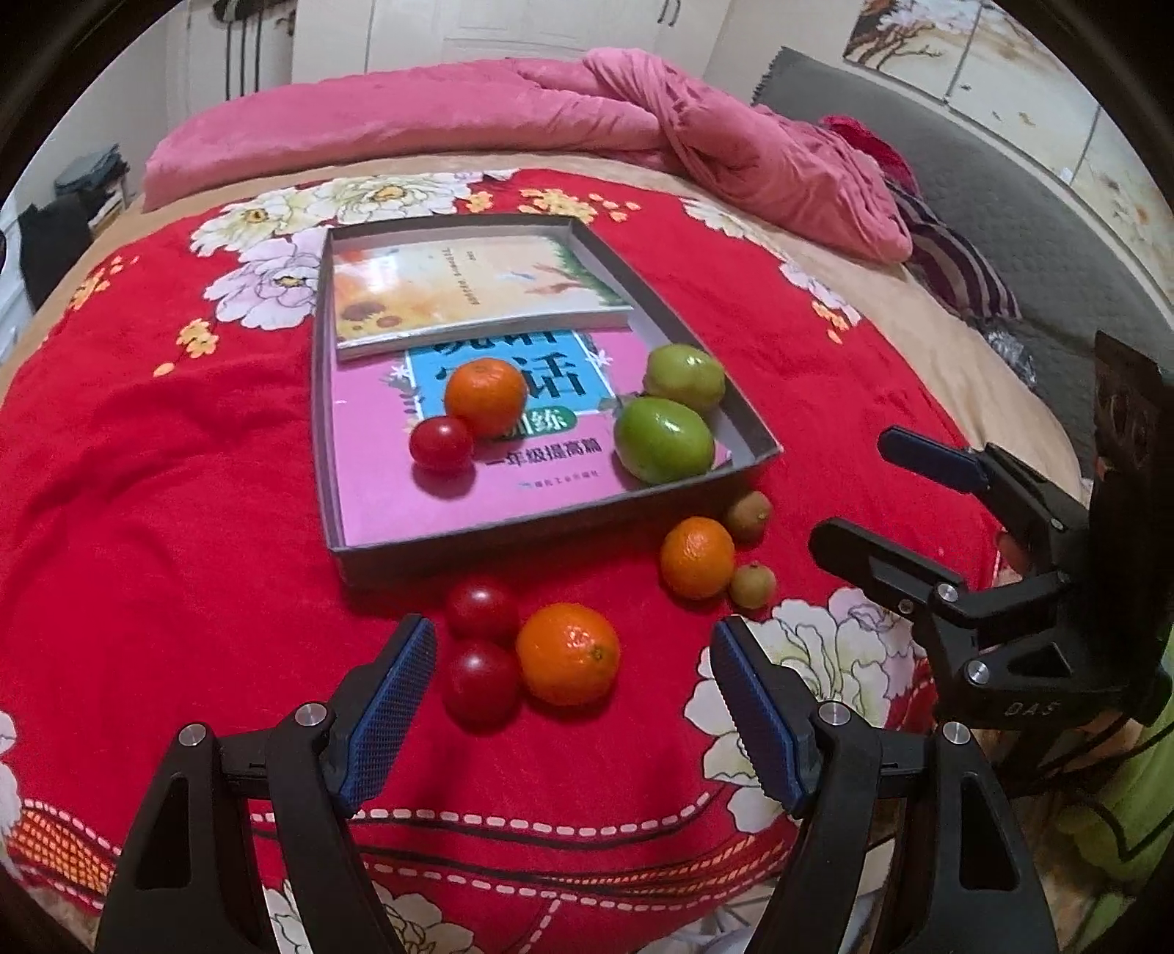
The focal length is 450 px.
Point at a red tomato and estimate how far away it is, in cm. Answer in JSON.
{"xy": [442, 442], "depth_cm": 18.9}
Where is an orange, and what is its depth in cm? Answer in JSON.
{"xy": [569, 650], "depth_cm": 15.6}
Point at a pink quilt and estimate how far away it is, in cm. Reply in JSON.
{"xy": [642, 130], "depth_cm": 60.9}
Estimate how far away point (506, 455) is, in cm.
22.2
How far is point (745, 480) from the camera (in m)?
0.229
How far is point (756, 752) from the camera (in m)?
0.078
